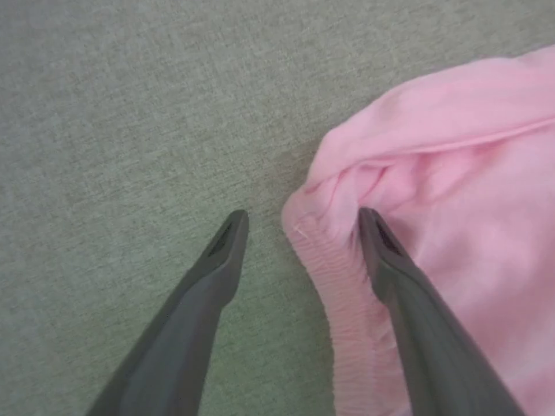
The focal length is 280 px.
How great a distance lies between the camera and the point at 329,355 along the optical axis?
0.11m

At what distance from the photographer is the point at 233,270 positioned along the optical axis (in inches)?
3.45

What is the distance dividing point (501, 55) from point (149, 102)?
0.15 metres

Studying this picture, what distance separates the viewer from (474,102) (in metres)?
0.10

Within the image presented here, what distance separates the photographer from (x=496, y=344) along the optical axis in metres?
0.10

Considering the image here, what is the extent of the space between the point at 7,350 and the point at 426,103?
19.2 cm

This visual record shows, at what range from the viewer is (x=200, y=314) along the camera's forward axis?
0.07 metres

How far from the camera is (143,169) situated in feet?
0.37

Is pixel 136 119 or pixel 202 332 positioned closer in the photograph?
pixel 202 332

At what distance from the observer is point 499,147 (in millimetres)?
102

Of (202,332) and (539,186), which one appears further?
(539,186)

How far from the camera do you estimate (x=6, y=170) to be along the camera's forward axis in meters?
0.11

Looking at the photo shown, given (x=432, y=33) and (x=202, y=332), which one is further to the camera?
(x=432, y=33)

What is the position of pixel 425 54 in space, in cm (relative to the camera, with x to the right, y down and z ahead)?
(6.1, -6.3, 10.9)

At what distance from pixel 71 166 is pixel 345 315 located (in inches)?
4.79

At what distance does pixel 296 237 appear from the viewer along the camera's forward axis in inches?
4.15

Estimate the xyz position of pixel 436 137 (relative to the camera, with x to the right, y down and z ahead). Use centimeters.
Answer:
(5.8, -2.6, 9.8)

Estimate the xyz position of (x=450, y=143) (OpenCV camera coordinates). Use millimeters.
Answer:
(63, -24, 99)

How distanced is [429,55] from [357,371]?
129 mm

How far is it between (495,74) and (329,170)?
79mm
